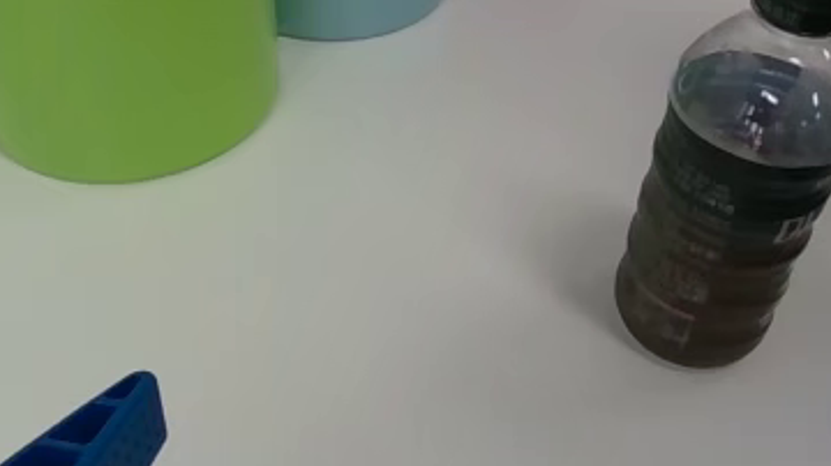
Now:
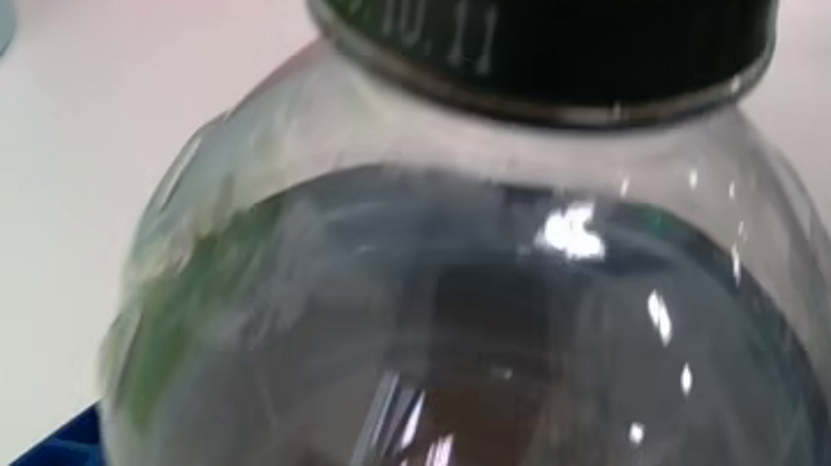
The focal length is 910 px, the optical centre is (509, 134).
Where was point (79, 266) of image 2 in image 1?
[511, 105]
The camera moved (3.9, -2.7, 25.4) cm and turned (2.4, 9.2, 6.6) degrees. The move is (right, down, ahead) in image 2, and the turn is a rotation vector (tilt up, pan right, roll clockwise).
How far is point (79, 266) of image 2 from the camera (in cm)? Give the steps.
Match in image 1: (511, 105)
Lens distortion: small
Without the rotation = (511, 105) rotated by (-2.4, -9.2, -6.6) degrees = (363, 151)
Shift in x = 363 - 79 = 284 px
Pixels from centre = 363 - 509 = -146 px
Depth = (focal length * move right - pixels from centre * move ahead) / shift = (910 * 3.9 - (-146) * 25.4) / 284 = (3549 - (-3708.4)) / 284 = 7257.4 / 284 = 25.6 cm
